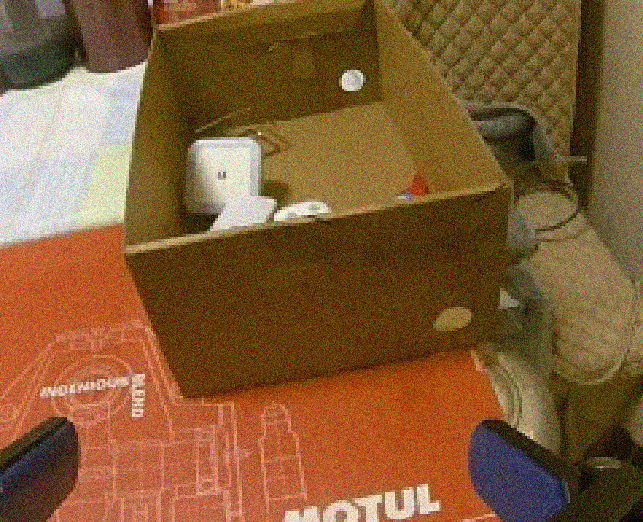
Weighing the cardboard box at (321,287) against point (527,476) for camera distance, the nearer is point (527,476).
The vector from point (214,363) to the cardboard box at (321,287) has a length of 9 centimeters.
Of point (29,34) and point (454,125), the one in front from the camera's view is point (454,125).
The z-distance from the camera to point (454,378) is 41 centimeters.
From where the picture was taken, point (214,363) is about 39 centimeters away.
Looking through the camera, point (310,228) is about 34 centimeters away.
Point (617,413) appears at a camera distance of 85 centimeters.
